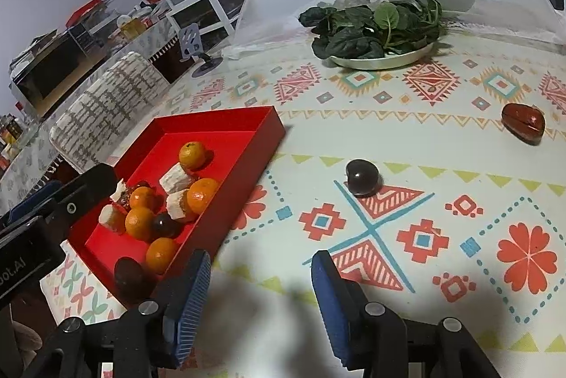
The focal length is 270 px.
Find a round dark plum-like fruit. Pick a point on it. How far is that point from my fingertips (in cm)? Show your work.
Where the fingertips would meet: at (260, 260), depth ≈ 12.9 cm
Round dark plum-like fruit: at (361, 177), depth ≈ 18.9 cm
Forward = object depth - fingertip depth = 18.9 - 12.9 = 6.0 cm
Right of the fingertips ≈ 7.4 cm
Down from the fingertips ≈ -4.3 cm
Straight-line distance = sqrt(forward^2 + right^2 + down^2) = sqrt(6.0^2 + 7.4^2 + (-4.3)^2) = 10.5 cm
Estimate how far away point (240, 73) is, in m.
0.467
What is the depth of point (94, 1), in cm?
120.8
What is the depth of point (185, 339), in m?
0.075
